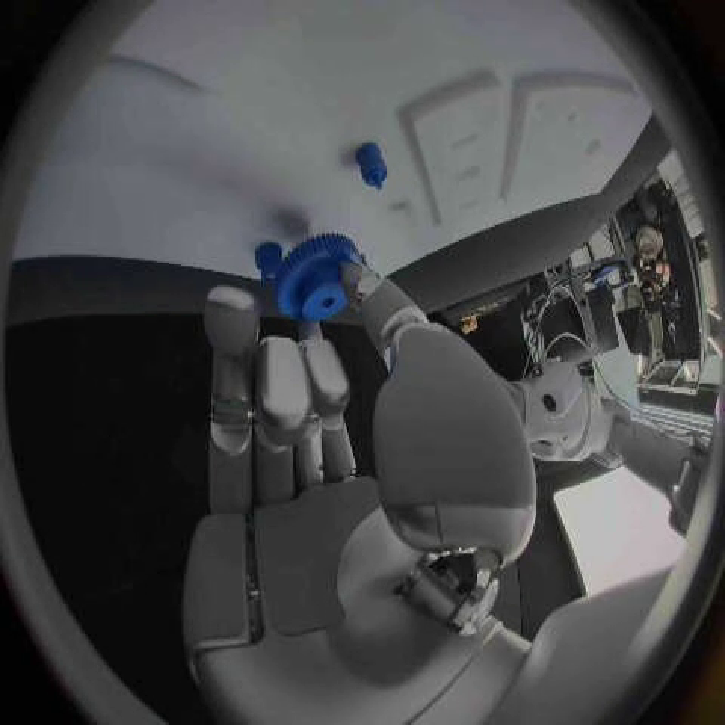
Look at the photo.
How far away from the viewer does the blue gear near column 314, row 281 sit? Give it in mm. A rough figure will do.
107 mm.
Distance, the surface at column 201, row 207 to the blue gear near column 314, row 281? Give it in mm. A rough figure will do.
77 mm.
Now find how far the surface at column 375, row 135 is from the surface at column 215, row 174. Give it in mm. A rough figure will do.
83 mm.
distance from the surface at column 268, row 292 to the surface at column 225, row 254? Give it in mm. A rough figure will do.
95 mm.
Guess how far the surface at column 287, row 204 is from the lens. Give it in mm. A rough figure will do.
109 mm.
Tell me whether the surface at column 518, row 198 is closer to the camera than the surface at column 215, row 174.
No.
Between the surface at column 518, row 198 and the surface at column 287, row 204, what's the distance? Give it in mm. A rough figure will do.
207 mm.
